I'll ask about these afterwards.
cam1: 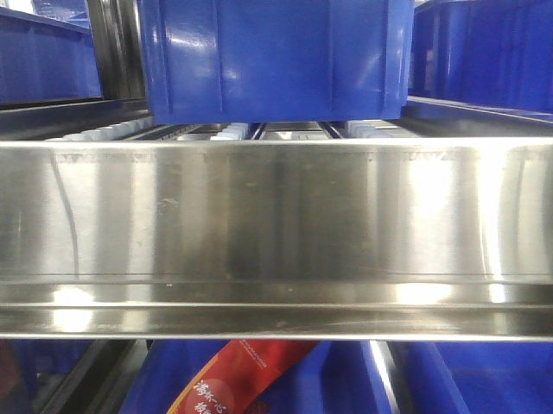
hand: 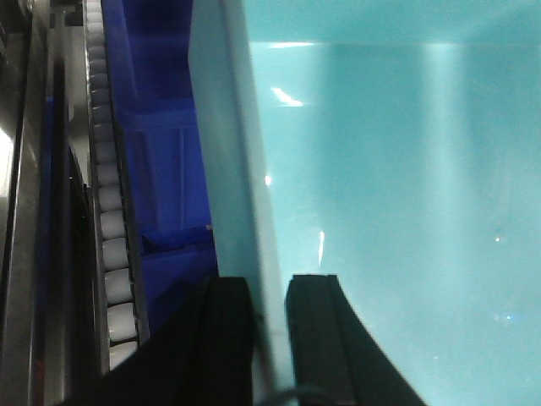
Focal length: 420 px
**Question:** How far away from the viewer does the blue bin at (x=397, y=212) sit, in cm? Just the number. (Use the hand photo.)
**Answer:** 22.4

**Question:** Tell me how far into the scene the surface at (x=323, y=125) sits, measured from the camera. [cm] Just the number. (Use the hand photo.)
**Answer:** 22.5

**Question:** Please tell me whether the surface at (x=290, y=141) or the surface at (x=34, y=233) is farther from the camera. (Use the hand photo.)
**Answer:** surface at (x=34, y=233)

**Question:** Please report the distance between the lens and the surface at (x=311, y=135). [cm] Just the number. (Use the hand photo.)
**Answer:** 22.4

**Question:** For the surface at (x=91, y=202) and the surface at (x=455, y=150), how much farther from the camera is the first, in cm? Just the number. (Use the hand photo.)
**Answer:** 21.3

